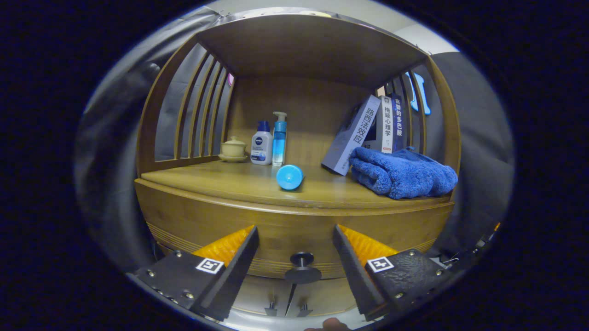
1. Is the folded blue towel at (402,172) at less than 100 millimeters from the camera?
No.
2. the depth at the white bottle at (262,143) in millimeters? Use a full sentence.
Along the camera's viewing axis, the white bottle at (262,143) is 402 millimeters out.
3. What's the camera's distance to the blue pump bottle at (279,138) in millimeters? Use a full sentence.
Looking through the camera, the blue pump bottle at (279,138) is about 413 millimeters away.
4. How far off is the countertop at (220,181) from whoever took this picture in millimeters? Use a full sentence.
Seen from the camera, the countertop at (220,181) lies at a depth of 192 millimeters.
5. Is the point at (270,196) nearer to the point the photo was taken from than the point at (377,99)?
Yes.
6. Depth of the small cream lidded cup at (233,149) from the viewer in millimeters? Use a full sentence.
Looking through the camera, the small cream lidded cup at (233,149) is about 393 millimeters away.
